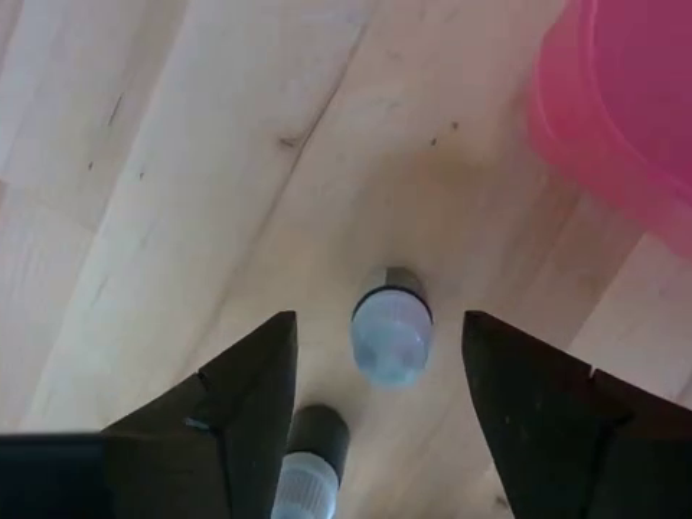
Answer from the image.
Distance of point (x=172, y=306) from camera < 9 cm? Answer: No
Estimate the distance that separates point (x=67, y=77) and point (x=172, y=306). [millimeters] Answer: Just about 71 mm.
